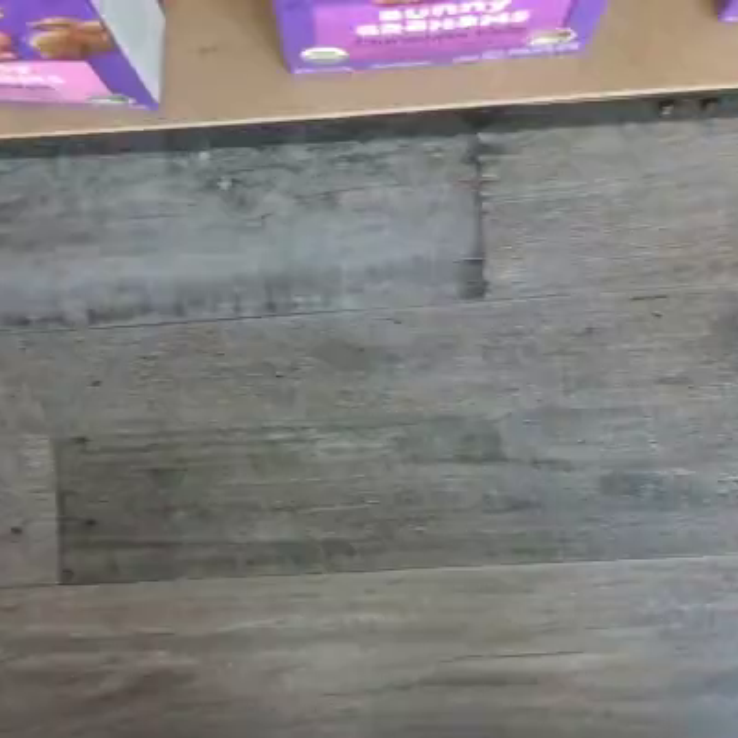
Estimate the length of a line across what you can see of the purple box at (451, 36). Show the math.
Physical span ≈ 13.8 cm
Endpoints: (282, 36), (589, 36)
Span in pixels = 589 − 282 = 307 px
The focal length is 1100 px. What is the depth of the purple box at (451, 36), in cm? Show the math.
Depth = focal length × physical span / span in pixels = 1100 × 13.8 / 307 = 49.4 cm
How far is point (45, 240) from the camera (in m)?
0.621
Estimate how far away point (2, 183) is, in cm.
62.4
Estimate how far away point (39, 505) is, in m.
0.620
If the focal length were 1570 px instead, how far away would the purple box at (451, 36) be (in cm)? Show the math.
Depth = focal length × physical span / span in pixels = 1570 × 13.8 / 307 = 70.6 cm
